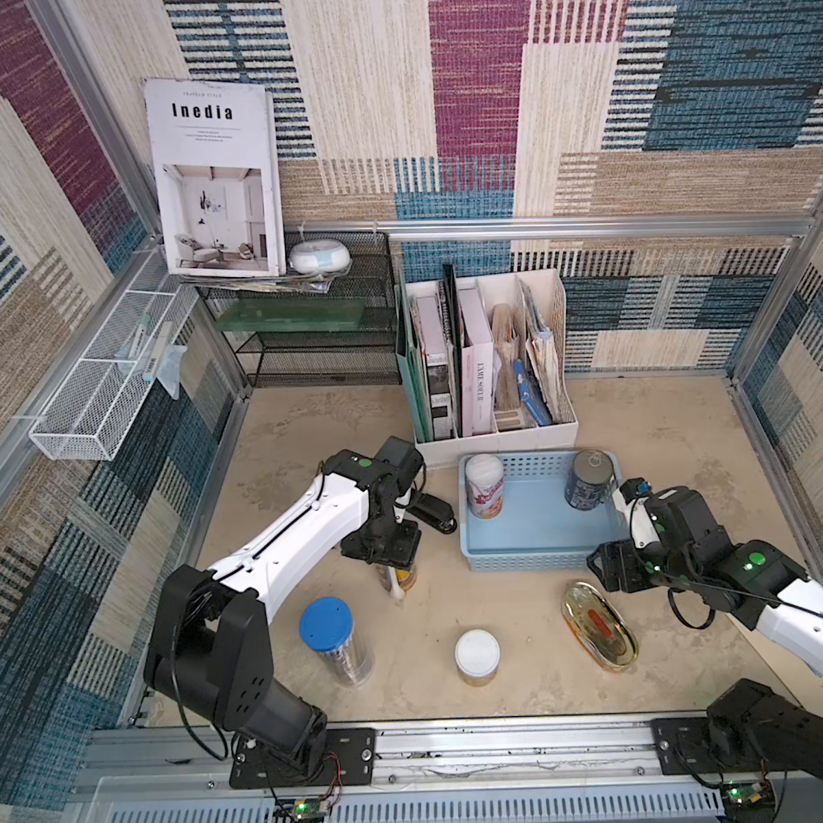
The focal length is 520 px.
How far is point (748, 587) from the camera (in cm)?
52.9
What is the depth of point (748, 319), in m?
1.163
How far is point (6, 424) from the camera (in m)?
0.637
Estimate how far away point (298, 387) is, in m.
1.250
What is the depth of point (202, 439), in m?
1.111
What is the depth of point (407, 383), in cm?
88.2
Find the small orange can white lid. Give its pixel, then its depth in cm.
(476, 652), 77.8 cm
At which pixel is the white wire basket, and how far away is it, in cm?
(91, 414), 71.7 cm
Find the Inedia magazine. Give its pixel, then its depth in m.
(219, 163), 0.781 m
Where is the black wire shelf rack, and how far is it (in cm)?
(331, 321), 95.7 cm
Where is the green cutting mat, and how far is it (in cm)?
(324, 315), 103.1 cm
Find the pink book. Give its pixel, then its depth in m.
(477, 410), 1.047 m
